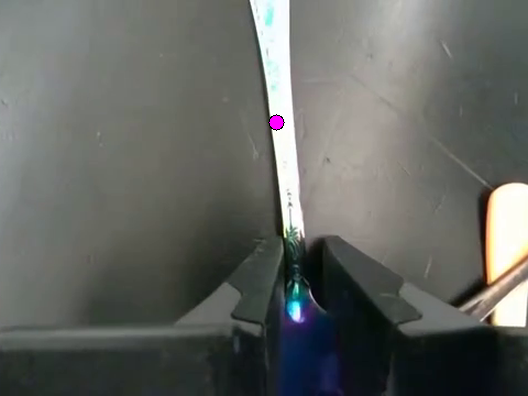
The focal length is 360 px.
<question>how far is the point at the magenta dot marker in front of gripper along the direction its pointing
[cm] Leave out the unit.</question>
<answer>1.3</answer>
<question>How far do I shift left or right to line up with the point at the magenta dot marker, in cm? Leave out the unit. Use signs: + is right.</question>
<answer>-0.7</answer>
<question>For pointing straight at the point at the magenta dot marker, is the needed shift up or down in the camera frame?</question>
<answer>up</answer>
